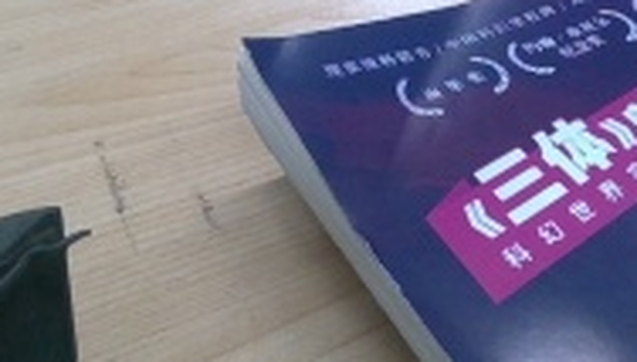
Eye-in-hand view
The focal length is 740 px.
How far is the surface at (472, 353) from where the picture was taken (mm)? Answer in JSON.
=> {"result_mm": 129}
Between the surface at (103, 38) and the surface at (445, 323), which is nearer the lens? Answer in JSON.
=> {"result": "surface at (445, 323)"}
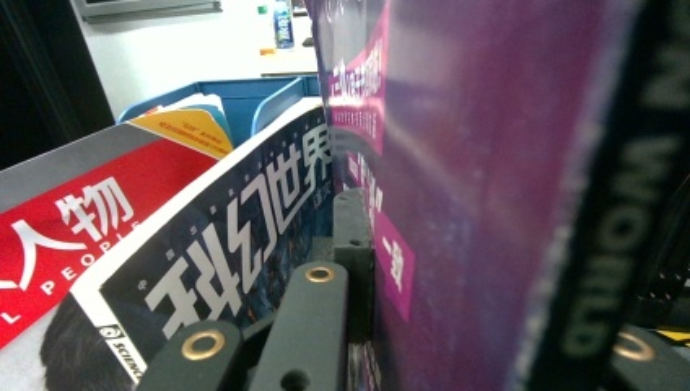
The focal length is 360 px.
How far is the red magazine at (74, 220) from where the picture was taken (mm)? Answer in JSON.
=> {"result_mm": 175}
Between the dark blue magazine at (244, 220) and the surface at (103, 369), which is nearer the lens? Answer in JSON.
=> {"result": "dark blue magazine at (244, 220)"}
